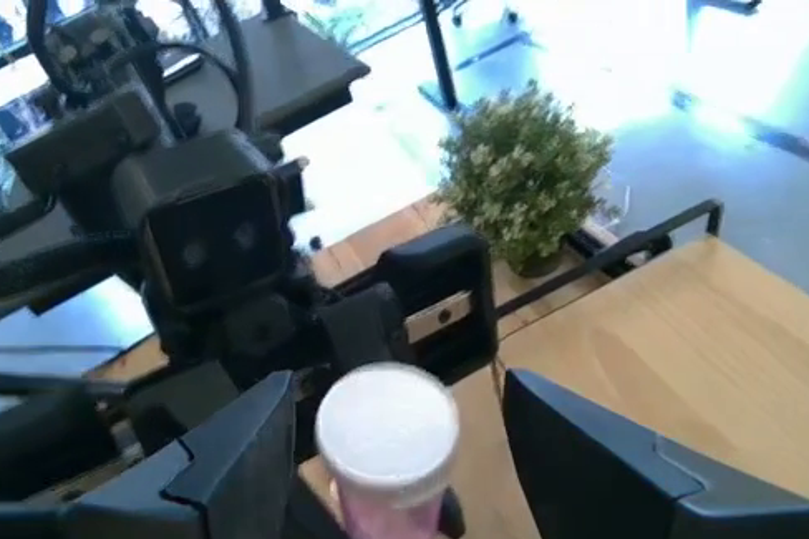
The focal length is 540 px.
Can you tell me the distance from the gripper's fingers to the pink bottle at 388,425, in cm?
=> Around 1 cm, I'd say.
